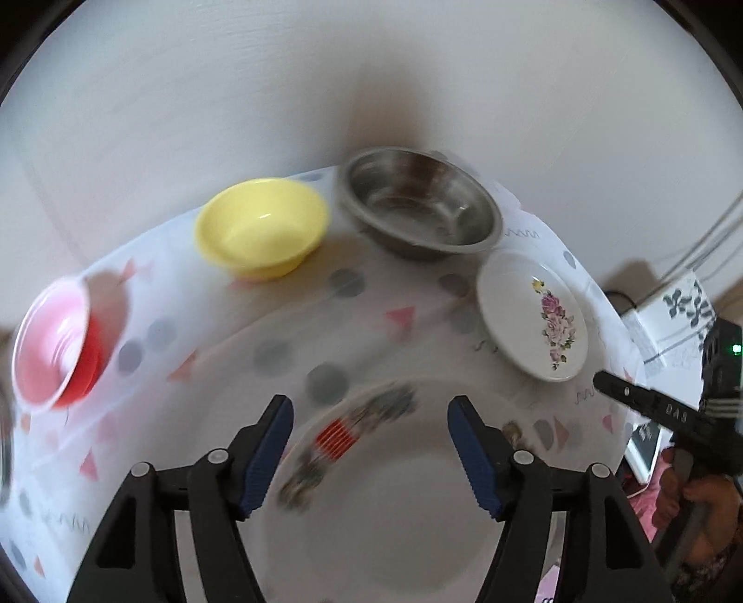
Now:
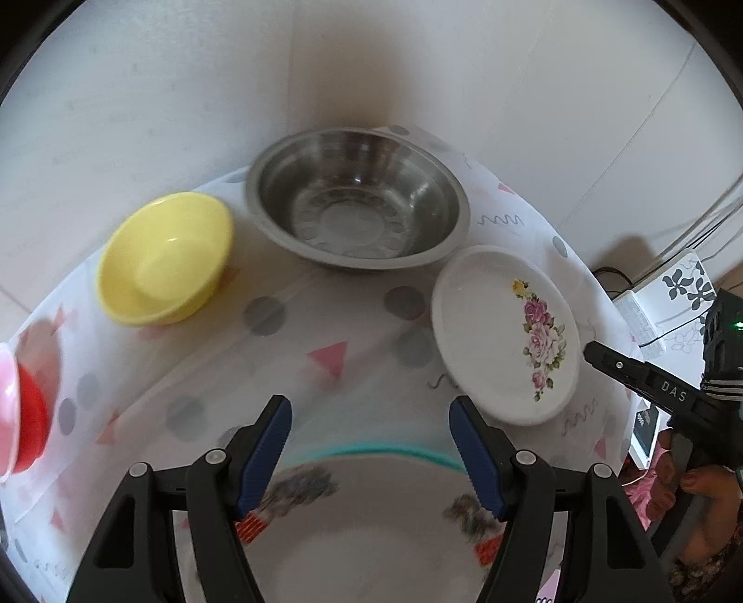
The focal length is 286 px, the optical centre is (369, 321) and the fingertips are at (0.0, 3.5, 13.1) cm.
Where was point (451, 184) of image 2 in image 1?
[487, 201]
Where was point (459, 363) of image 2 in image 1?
[499, 331]
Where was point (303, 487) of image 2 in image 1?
[391, 404]
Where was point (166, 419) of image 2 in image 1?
[253, 357]
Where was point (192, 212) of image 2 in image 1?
[286, 194]
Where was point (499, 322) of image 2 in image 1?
[524, 308]
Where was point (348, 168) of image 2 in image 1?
[410, 182]
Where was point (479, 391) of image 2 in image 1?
[513, 352]
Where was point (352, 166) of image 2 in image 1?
[413, 181]
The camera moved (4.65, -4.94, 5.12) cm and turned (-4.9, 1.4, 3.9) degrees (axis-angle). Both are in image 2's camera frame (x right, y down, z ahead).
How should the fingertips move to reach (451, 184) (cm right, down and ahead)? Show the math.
In image 1: (487, 201)
Lens distortion: too large to triangulate
Depth by eye ≈ 21.8 cm
Right of the camera ≈ 7.0 cm
Down from the camera ≈ -11.7 cm
From the fingertips = (right, down, depth) - fingertips = (7.0, -11.7, 21.8) - (0.0, 3.5, 13.1) = (7.0, -15.2, 8.7) cm
Between the fingers? no
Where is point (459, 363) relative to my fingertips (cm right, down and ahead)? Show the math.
In image 1: (499, 331)
Lens distortion: small
With the camera's turn undone = (499, 331) rotated by (4.9, -1.4, -3.9) degrees = (490, 298)
Disparity in y = 298 - 363 = -65 px
Pixels from centre = 298 - 321 = -23 px
Depth = (focal length · move down - pixels from centre · move ahead) / disparity = (286 · (-4.94) - (-23) · 5.12) / (-65) = (-1412.84 - (-117.76)) / (-65) = -1295.08 / (-65) = 19.9 cm
Right of the camera ≈ 6.6 cm
Down from the camera ≈ 3.1 cm
From the fingertips = (right, down, depth) - fingertips = (6.6, 3.1, 19.9) - (0.0, 3.5, 13.1) = (6.6, -0.4, 6.8) cm
Between the fingers? no
